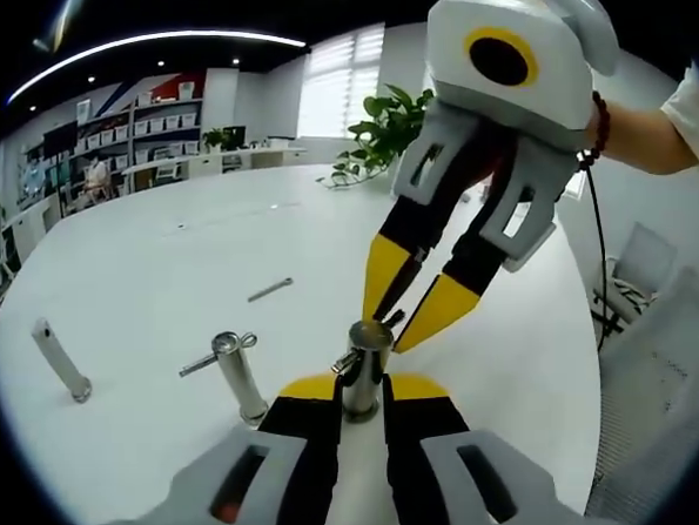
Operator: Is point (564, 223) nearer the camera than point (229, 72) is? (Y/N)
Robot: Y
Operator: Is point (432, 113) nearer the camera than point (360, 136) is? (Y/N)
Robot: Y
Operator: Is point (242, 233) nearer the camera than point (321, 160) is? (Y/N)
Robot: Y
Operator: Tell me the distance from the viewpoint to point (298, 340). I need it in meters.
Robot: 0.178 meters
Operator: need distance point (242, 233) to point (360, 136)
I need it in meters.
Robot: 0.509 meters
